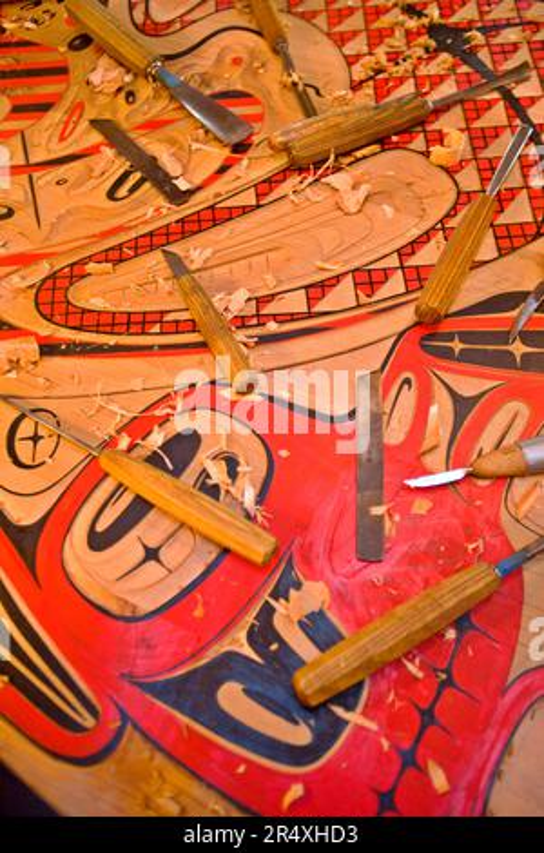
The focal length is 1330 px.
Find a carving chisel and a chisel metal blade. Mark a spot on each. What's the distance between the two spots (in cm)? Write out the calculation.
Carving chisel: pixel (372, 120), depth ≈ 106.4 cm
Chisel metal blade: pixel (370, 469), depth ≈ 93.4 cm
Difference across the image ≈ 27.4 cm
Depth difference = 106.4 - 93.4 = 13.0 cm
Straight-line distance = sqrt(difference across the image^2 + depth difference^2) = sqrt(27.4^2 + 13.0^2) = 30.3 cm
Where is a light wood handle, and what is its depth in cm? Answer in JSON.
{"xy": [394, 634], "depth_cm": 84.5}
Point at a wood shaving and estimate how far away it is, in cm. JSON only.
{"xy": [354, 717], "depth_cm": 85.0}
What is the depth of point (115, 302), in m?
1.011
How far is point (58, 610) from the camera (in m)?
0.890
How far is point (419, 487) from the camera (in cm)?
92.4
